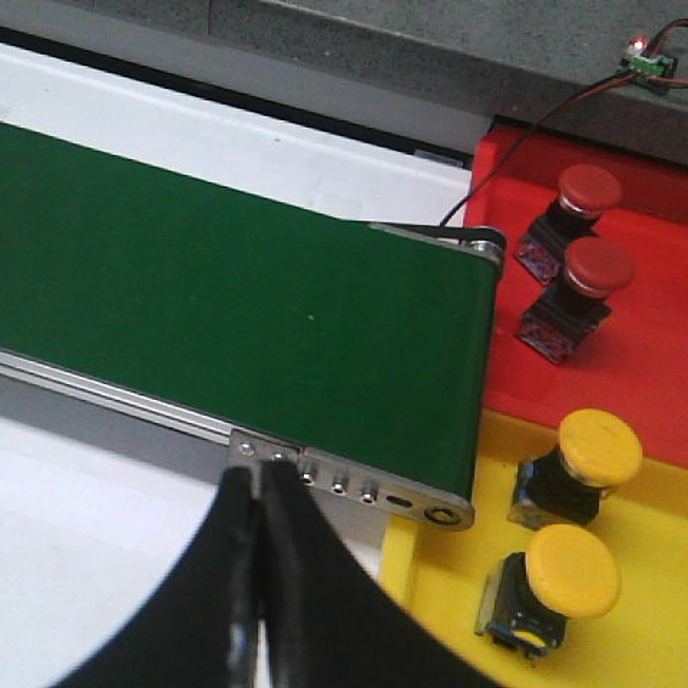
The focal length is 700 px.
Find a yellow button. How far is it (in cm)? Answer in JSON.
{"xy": [571, 569], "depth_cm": 28.6}
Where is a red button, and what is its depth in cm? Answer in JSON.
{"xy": [599, 265], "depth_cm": 38.9}
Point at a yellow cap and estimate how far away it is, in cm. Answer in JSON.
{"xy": [599, 447], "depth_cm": 32.3}
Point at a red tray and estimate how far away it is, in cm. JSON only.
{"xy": [645, 369], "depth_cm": 44.5}
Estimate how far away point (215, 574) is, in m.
0.080
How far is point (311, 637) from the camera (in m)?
0.068
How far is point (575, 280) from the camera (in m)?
0.392
